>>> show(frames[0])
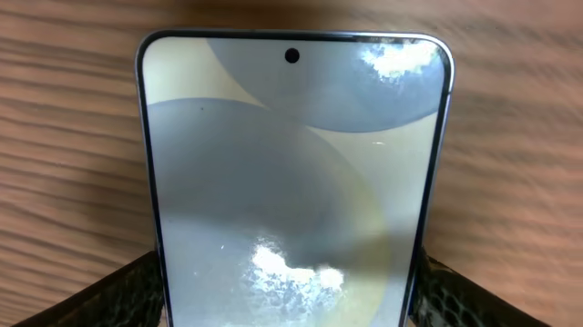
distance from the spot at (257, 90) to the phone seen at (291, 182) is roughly 0.025 meters
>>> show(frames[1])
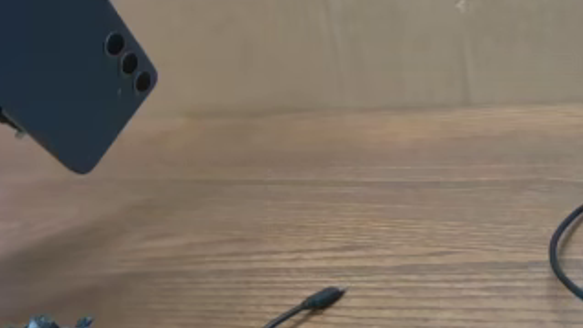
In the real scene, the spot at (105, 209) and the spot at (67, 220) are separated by 0.038 meters, point to point.
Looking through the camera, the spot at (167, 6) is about 0.757 meters away.
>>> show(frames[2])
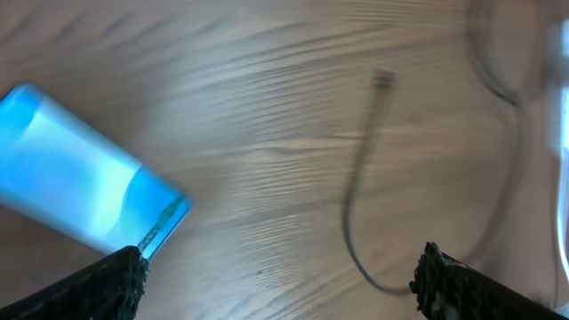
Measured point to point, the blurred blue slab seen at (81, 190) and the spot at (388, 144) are 0.324 meters apart.
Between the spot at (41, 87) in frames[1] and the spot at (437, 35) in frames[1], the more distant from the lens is the spot at (437, 35) in frames[1].
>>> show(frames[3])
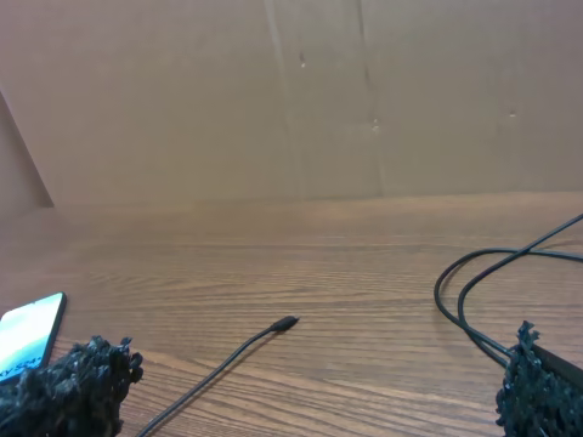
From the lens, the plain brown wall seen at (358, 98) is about 0.593 meters away.
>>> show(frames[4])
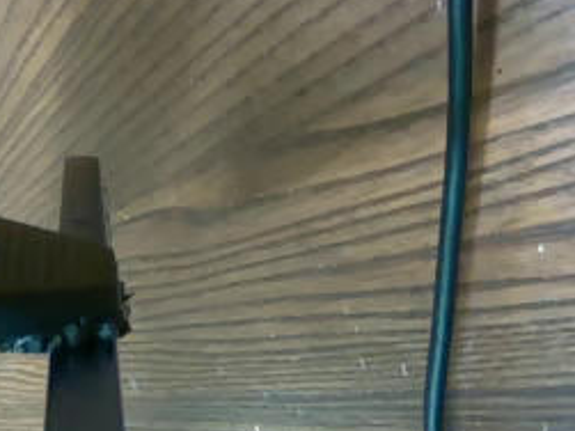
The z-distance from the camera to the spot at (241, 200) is 0.227 meters.
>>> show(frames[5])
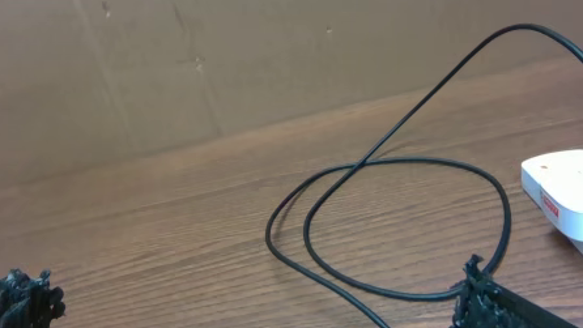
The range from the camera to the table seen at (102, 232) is 0.497 meters.
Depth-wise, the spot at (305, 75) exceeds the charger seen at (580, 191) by 0.323 meters.
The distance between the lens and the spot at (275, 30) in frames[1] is 0.700 meters.
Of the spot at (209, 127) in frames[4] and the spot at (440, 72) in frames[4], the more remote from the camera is the spot at (209, 127) in frames[4].
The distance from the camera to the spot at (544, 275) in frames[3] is 0.378 meters.
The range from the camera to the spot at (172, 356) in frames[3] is 0.399 meters.
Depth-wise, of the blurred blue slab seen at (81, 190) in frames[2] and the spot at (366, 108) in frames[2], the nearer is the blurred blue slab seen at (81, 190) in frames[2].
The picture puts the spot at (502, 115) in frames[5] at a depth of 0.490 meters.
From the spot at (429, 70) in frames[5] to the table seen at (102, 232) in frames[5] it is 0.480 meters.
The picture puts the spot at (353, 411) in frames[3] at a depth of 0.294 meters.
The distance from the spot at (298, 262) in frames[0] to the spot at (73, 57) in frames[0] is 0.082 meters.
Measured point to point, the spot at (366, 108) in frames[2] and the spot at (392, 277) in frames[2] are 0.234 meters apart.
